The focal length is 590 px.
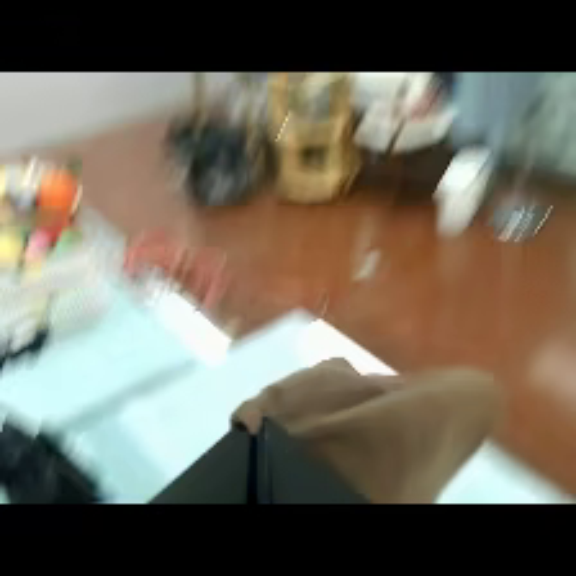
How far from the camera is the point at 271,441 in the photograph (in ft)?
0.553

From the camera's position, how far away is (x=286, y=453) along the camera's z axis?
6.24 inches

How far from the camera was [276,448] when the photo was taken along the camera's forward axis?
0.164m

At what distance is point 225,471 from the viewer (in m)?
0.147
